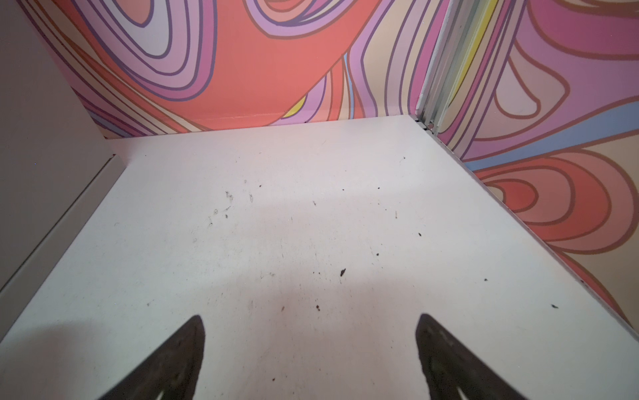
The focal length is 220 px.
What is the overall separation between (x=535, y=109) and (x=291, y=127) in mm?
320

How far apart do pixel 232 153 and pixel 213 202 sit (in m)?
0.095

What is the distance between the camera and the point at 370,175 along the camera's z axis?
0.289 meters

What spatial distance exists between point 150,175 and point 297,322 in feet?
0.853

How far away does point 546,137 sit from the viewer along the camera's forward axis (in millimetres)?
259

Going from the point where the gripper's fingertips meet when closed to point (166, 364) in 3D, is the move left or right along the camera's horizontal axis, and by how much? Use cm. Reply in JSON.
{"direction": "left", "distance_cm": 4.2}

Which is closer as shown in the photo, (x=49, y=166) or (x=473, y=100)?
(x=49, y=166)

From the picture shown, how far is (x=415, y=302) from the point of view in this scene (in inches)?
7.02

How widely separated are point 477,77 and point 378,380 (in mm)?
405

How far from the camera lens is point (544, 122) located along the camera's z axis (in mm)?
258

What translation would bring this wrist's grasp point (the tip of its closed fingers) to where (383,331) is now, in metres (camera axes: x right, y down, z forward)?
(0.057, 0.040, 0.070)

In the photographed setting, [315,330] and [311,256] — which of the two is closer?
[315,330]

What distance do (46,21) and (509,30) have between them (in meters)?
0.605

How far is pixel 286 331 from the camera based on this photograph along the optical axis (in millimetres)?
165

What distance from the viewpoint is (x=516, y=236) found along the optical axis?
221 mm

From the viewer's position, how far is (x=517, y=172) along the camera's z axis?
0.295 m

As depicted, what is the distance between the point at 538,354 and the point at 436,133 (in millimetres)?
371

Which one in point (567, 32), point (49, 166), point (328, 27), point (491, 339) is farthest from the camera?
point (328, 27)

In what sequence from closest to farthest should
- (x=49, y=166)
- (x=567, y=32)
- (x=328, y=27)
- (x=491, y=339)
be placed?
(x=491, y=339), (x=49, y=166), (x=567, y=32), (x=328, y=27)

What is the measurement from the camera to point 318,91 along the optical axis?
39.7cm

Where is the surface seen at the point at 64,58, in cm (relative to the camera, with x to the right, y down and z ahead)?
(-34.8, -19.0, 32.1)

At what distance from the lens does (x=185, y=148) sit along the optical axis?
1.106 feet

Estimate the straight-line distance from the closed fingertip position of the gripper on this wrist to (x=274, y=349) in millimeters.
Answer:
82

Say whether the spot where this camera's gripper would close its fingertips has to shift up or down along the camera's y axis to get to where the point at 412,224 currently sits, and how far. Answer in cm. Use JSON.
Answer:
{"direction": "up", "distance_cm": 2.6}

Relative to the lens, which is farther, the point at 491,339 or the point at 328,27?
the point at 328,27

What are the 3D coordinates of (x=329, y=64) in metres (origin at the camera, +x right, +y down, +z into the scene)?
(0.038, -0.210, 0.372)

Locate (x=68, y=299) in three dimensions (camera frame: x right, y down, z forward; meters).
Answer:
(-0.195, 0.077, 0.183)
